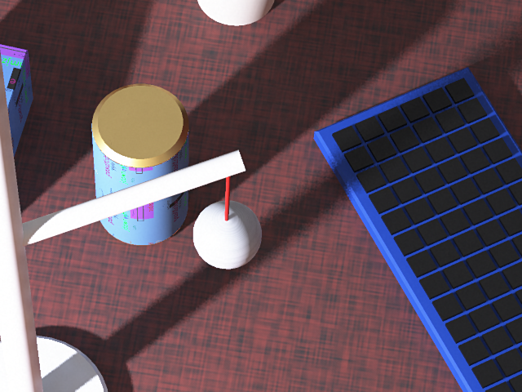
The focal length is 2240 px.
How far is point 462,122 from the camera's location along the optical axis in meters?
1.651

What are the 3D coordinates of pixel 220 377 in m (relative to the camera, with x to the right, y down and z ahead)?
(-0.028, 0.127, 1.564)

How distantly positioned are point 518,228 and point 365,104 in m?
0.155

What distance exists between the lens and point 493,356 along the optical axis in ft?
5.131

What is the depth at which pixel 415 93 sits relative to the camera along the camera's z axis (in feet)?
5.464

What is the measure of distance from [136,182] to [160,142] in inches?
1.35

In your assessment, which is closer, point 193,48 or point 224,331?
point 224,331

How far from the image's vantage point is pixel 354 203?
1627mm

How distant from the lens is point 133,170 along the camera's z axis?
1.512 m

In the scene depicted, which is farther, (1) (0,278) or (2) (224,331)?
(2) (224,331)

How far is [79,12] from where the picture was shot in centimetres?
170.6

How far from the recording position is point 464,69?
1.678 metres

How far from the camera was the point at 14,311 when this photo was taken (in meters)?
1.377

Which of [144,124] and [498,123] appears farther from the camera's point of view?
[498,123]

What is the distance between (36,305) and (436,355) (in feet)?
0.935

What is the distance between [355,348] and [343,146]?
155 millimetres

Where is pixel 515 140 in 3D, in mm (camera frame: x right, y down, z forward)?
(187, -41, 1651)
